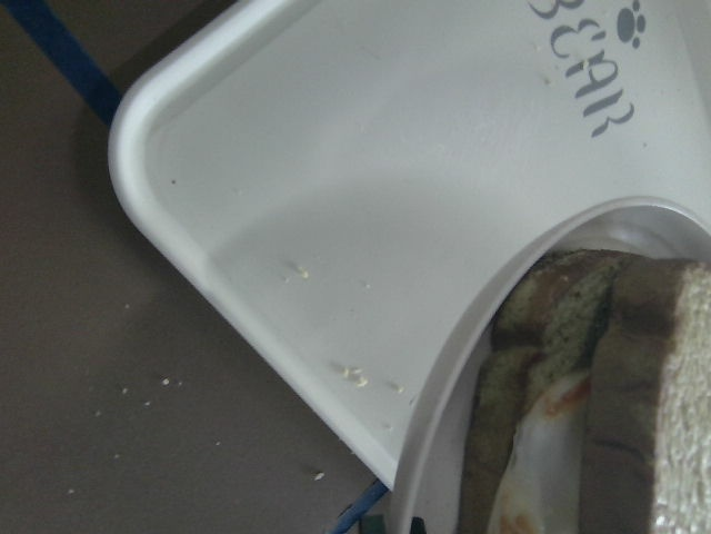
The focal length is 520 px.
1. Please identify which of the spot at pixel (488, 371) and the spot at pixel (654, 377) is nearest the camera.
spot at pixel (654, 377)
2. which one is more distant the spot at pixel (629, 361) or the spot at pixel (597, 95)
spot at pixel (597, 95)
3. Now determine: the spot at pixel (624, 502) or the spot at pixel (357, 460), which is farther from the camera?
spot at pixel (357, 460)
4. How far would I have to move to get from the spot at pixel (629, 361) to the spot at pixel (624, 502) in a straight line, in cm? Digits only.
3.4
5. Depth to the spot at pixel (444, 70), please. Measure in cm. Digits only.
20.5
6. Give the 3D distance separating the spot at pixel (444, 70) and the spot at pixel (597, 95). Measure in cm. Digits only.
8.4
